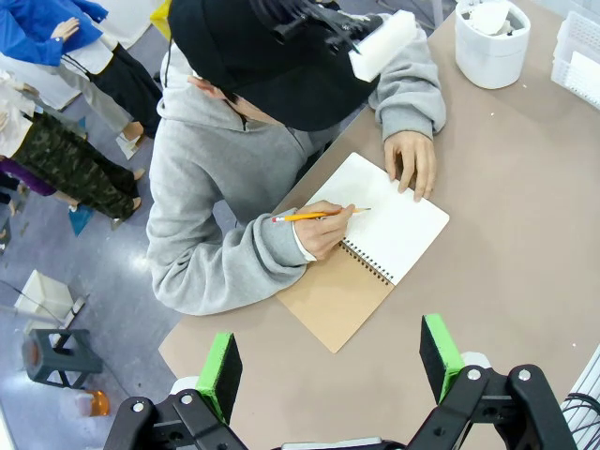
Prompt: Camera distance of point [472, 433]?
[1] 21.0 cm [2] 11.2 cm [3] 39.1 cm
Response: [3]

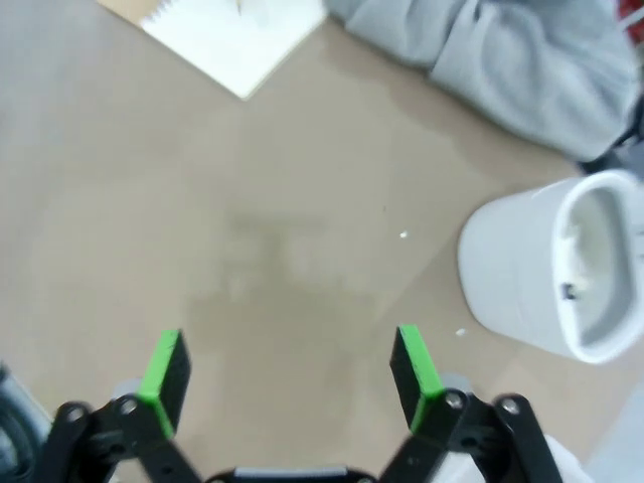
Prompt: Camera distance of point [73, 22]?
[1] 56.8 cm [2] 28.1 cm
Response: [2]

